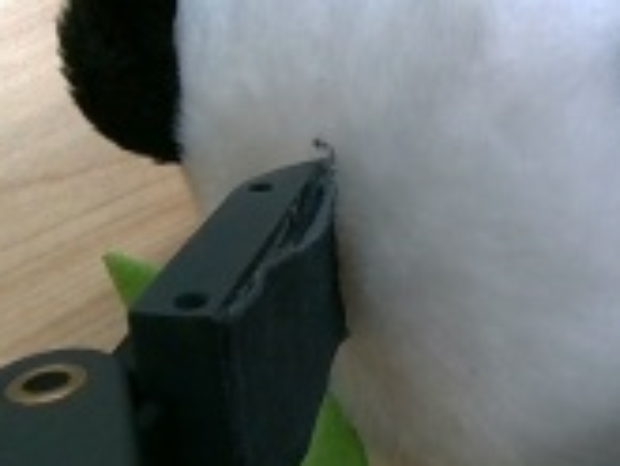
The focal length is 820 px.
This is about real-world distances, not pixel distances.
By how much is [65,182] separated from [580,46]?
0.134 metres

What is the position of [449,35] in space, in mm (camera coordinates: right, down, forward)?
(17, -24, 100)

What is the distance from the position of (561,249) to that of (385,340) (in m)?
0.025

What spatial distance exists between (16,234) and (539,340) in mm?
125

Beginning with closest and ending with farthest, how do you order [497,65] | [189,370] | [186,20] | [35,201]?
1. [189,370]
2. [497,65]
3. [186,20]
4. [35,201]

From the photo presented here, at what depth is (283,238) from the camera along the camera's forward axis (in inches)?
3.44

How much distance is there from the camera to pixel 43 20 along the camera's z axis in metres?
0.228

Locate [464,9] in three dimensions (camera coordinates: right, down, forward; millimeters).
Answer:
(19, -27, 98)

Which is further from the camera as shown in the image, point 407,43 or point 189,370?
point 407,43

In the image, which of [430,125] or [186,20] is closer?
[430,125]

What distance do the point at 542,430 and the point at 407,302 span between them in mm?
27

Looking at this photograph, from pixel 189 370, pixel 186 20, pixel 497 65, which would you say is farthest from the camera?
pixel 186 20

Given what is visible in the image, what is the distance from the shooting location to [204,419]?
2.88 inches

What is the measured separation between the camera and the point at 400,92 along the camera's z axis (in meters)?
0.102

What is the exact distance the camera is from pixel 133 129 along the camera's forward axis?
0.135 meters

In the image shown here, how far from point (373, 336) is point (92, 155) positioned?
0.116 metres

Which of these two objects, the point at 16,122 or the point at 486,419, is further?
the point at 16,122

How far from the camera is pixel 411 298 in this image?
9.9cm

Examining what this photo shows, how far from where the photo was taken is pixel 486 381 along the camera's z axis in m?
0.108

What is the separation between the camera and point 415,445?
0.355ft

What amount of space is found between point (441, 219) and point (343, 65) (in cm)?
2.2

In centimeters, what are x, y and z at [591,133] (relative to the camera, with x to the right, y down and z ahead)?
(3.4, -1.2, 9.5)

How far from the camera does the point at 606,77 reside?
0.310ft
